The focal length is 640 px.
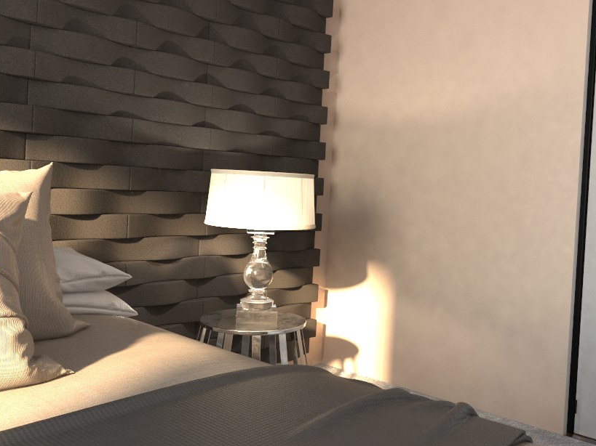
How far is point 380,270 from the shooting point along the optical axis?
351 centimetres

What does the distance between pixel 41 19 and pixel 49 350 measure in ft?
4.34

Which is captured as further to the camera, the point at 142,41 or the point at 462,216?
the point at 462,216

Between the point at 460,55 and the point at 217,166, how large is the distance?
1324 millimetres

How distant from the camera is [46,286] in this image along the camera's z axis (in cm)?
177

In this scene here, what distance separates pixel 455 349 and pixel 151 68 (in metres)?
1.96

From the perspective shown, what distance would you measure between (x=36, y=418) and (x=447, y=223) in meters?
2.34

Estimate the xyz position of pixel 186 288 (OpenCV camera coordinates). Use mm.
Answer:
(-503, 299, 3012)

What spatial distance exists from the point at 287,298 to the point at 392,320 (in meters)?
0.58

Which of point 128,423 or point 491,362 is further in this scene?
point 491,362

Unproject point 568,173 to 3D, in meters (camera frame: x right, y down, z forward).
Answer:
(1.21, -0.22, 2.75)

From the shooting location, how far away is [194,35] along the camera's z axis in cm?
291

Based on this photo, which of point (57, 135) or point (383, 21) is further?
point (383, 21)

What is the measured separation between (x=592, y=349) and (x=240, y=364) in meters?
1.82

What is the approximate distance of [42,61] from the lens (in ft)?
7.97

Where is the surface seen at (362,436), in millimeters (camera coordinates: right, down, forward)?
(115, 382, 1156)

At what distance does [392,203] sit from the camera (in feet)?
11.3

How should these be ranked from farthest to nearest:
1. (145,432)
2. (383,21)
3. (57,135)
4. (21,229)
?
(383,21), (57,135), (21,229), (145,432)

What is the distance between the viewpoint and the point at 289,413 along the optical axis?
1240 millimetres

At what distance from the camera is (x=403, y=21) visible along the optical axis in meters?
3.37

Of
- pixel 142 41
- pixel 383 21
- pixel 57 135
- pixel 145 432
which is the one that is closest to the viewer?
pixel 145 432

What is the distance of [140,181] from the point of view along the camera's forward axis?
2768mm

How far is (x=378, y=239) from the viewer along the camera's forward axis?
352cm
